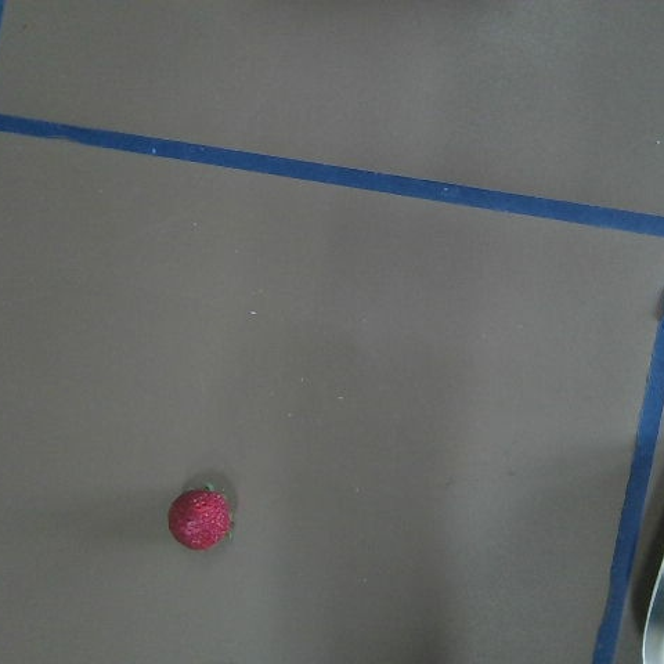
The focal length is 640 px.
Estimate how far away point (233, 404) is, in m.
0.350
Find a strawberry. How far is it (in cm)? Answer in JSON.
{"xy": [199, 518], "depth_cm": 32.8}
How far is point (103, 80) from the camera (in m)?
0.359
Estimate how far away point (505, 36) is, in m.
0.330
